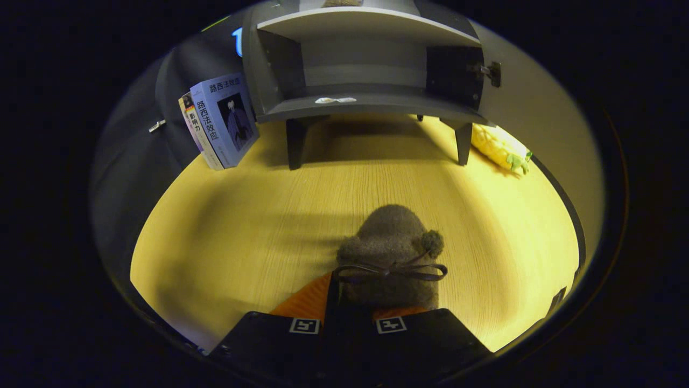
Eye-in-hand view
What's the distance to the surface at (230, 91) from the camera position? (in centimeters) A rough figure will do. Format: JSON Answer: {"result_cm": 26}
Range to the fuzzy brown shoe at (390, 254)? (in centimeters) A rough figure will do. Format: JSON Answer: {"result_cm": 13}
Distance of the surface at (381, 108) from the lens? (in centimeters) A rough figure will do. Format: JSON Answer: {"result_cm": 20}
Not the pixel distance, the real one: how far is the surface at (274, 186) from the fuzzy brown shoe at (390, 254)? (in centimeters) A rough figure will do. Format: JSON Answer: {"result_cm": 23}
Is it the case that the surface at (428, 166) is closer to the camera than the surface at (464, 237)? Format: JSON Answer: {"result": false}
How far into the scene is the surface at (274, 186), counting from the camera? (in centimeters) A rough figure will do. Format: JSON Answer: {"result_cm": 28}
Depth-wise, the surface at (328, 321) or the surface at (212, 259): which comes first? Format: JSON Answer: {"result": "surface at (328, 321)"}
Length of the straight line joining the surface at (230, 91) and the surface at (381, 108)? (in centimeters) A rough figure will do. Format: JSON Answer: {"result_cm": 36}
